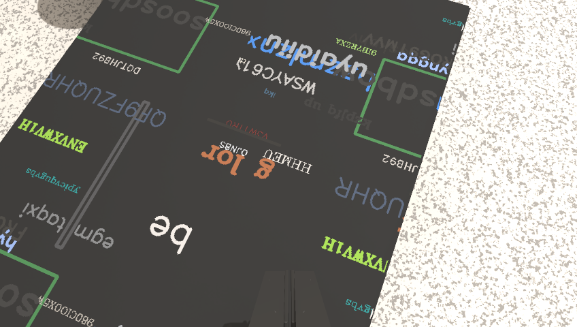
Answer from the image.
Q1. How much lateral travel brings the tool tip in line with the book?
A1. left: 2.8 centimeters

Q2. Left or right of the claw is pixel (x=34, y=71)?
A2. left

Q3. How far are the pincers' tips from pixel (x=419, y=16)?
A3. 14.0 centimeters

